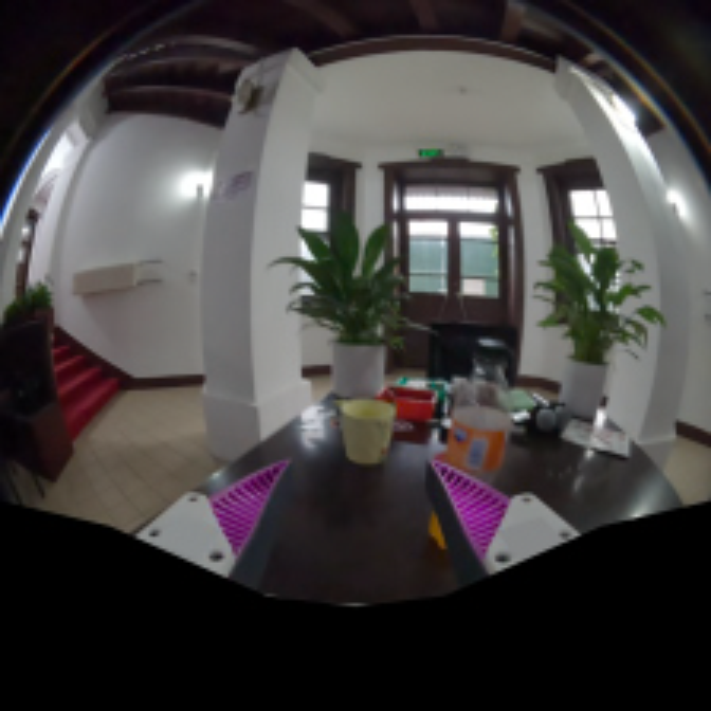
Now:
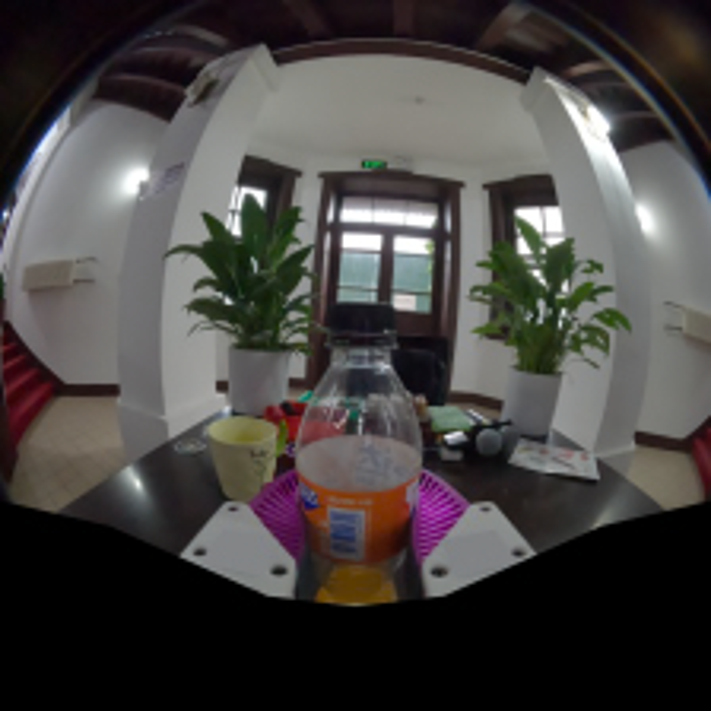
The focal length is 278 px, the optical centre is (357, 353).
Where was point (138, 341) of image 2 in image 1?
[226, 336]
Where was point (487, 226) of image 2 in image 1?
[545, 210]
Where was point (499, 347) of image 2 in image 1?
[564, 331]
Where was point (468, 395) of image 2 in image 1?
[535, 379]
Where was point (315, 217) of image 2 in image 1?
[381, 208]
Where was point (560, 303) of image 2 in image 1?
[608, 297]
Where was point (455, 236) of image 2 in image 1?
[516, 220]
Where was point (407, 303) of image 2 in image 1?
[477, 287]
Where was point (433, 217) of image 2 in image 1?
[493, 201]
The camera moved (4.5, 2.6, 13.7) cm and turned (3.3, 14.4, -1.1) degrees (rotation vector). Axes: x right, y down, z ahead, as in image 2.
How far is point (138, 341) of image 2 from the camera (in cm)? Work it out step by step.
In image 1: (226, 336)
Lens distortion: too large to triangulate
Estimated depth ≈ 105.0 cm
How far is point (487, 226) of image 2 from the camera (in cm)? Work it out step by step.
In image 1: (545, 210)
Lens distortion: too large to triangulate
Estimated depth ≈ 318.2 cm
